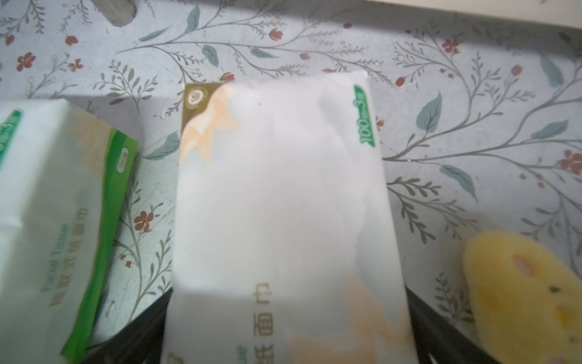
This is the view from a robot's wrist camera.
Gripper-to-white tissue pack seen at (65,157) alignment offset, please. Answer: 0.11 m to the left / 0.05 m up
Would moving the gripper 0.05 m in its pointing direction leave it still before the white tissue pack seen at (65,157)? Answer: no
